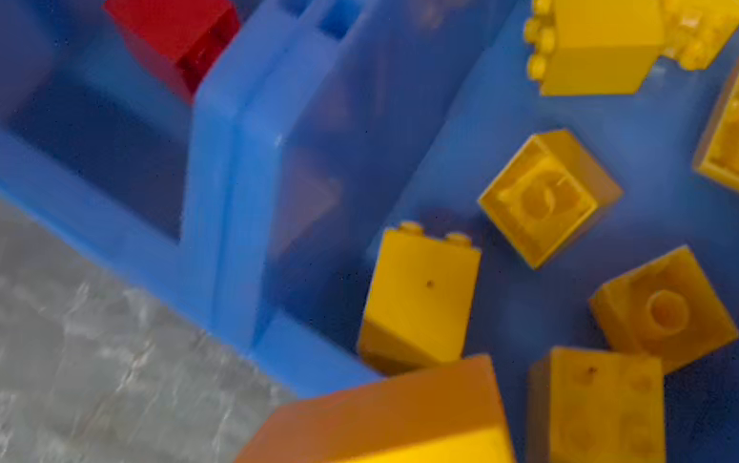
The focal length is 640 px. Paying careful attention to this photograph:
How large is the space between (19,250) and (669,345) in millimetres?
236

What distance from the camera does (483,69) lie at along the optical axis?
0.855 ft

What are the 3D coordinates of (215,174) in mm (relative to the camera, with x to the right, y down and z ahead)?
(-35, -12, 146)

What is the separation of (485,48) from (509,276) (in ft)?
0.298

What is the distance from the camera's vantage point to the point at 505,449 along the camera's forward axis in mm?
75

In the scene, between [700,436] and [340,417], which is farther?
[700,436]

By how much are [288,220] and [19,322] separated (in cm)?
14.3

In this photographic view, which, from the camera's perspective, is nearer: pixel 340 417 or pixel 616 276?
pixel 340 417

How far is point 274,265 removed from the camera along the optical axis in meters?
0.159

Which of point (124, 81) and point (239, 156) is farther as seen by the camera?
point (124, 81)

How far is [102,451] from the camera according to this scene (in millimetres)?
223

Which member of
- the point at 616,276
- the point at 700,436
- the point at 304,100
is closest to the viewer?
the point at 304,100

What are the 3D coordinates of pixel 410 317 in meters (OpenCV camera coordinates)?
(0.013, 0.025, 0.196)

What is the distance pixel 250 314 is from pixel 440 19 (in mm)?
97

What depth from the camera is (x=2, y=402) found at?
230mm

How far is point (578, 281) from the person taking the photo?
0.230m

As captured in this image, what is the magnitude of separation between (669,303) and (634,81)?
8.3cm

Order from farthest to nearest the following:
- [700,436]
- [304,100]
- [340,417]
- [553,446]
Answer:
[700,436] → [553,446] → [304,100] → [340,417]

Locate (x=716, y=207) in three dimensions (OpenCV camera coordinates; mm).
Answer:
(129, -8, 237)

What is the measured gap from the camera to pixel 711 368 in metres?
0.217

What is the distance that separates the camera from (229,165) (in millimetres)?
143

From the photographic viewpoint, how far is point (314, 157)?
151 mm

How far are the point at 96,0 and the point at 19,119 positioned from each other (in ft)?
0.186
